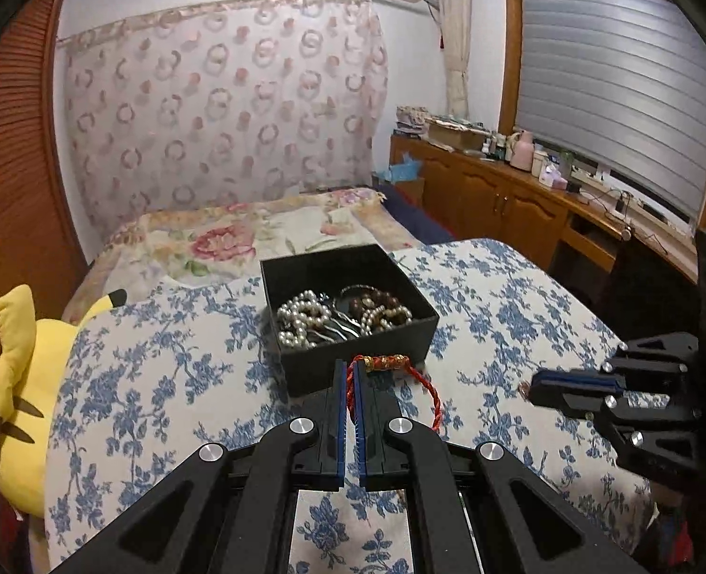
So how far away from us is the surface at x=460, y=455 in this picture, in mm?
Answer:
71 mm.
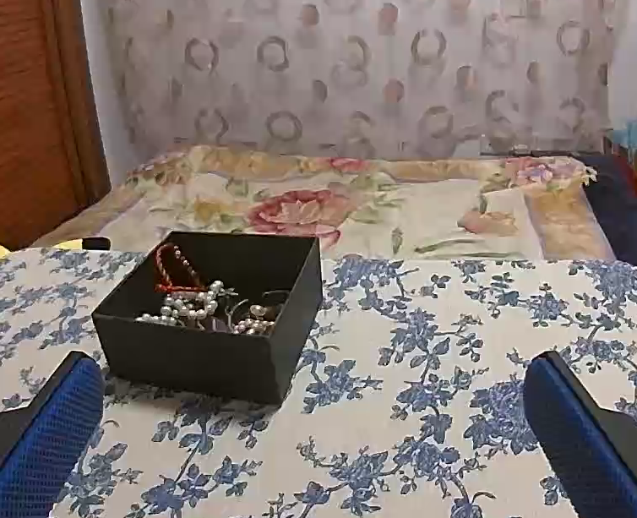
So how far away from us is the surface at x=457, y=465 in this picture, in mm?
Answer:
269 mm.
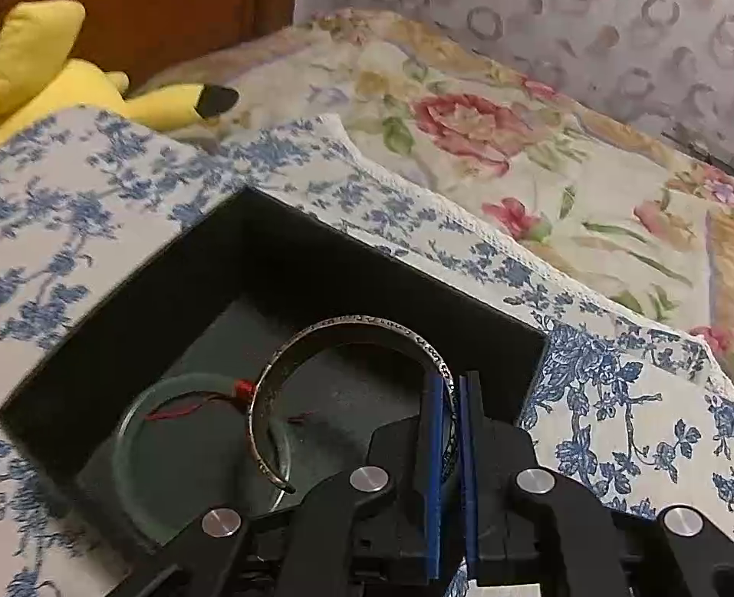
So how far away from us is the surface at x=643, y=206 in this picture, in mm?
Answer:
820 mm.
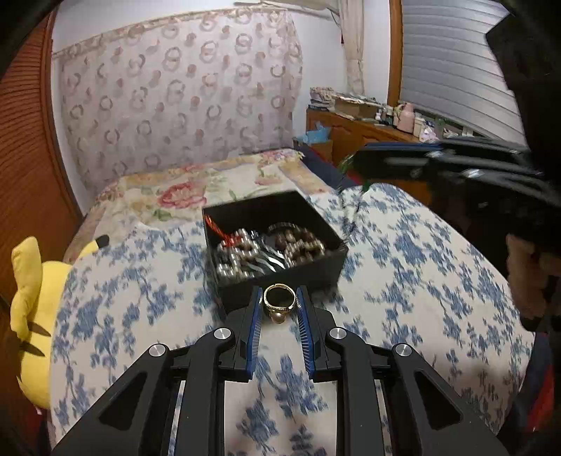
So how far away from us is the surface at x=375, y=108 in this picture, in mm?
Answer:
1458 mm.
